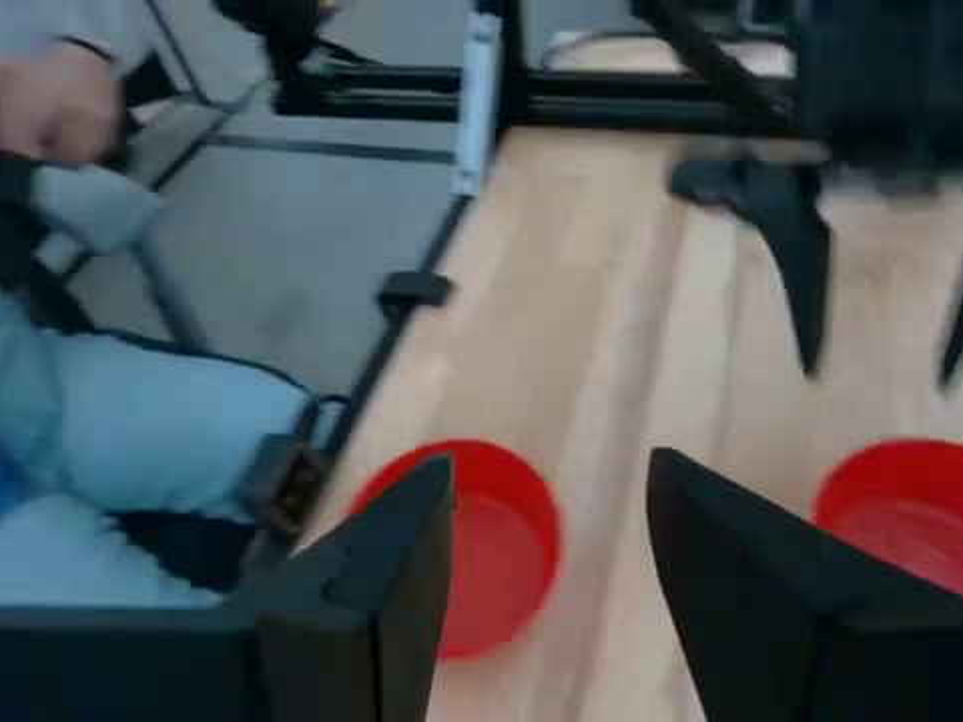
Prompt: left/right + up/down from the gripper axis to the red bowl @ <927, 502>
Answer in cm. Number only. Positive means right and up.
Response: 22.2, -13.0

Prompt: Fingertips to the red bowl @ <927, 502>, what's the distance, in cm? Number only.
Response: 32.2

